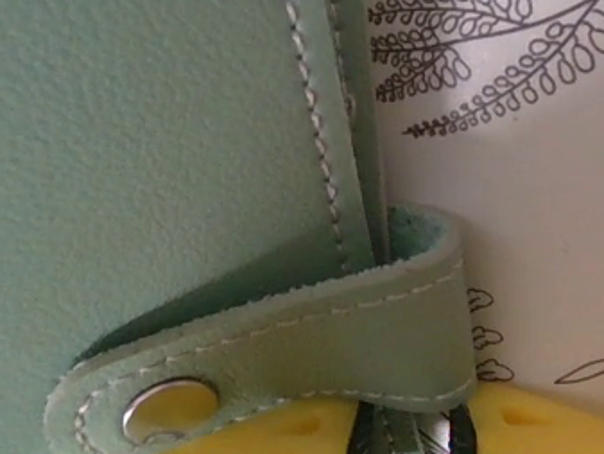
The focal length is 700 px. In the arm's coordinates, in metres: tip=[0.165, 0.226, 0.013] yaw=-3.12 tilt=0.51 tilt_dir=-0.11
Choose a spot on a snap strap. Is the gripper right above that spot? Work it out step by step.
Snap strap: pixel (379, 336)
Spot straight below the gripper: (410, 413)
Error right in the image: about 0.001 m
Error up in the image: about 0.021 m
Image right, in the arm's axes = (cos(yaw), sin(yaw)) = (cos(-3.12), sin(-3.12)) = (-1.000, -0.022)
Image up, in the arm's axes = (-sin(yaw), cos(yaw)) = (0.022, -1.000)
Move = error right * image right + error up * image up = 0.001 * (-1.000, -0.022) + 0.021 * (0.022, -1.000) = (-0.001, -0.021) m
New position = tip + move = (0.165, 0.226) + (-0.001, -0.021) = (0.164, 0.205) m
Distance to move = sqrt((-0.001)^2 + (-0.021)^2) = 0.021 m
Lined up (within 0.02 m)? 0.021 >= 0.02, so no
